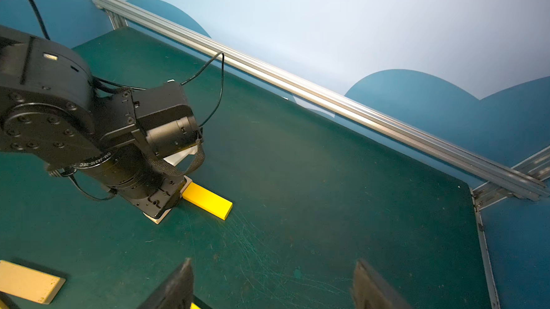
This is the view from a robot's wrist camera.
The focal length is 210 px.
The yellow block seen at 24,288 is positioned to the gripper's left.
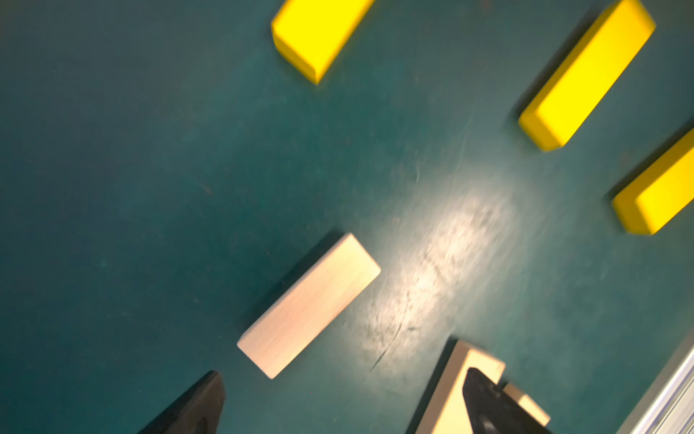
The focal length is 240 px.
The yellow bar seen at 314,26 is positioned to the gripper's left.
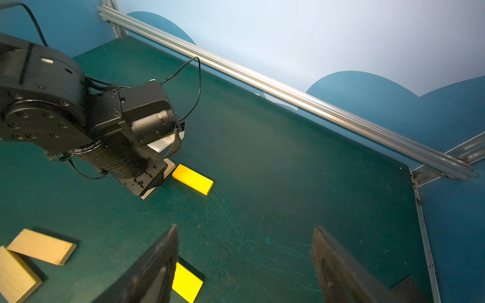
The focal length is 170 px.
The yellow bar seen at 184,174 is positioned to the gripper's left.
